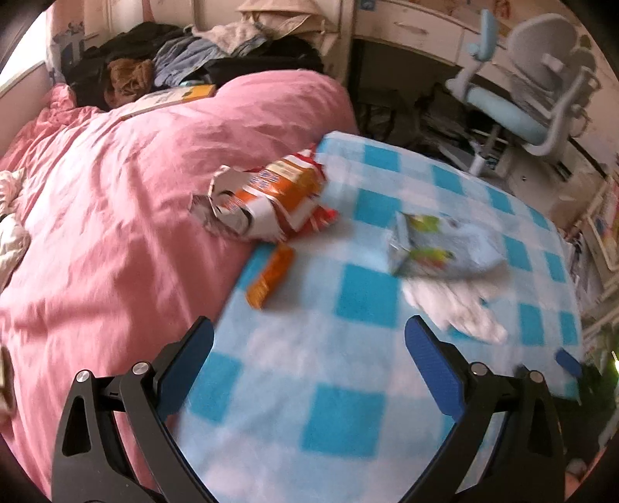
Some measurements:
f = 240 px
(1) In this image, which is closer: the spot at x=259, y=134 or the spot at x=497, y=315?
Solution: The spot at x=497, y=315, by the look of it.
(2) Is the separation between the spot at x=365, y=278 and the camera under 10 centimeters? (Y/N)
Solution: N.
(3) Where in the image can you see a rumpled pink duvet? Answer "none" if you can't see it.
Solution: x=116, y=216
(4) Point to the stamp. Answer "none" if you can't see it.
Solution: none
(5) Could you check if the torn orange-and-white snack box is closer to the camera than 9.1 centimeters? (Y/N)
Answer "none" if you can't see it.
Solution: N.
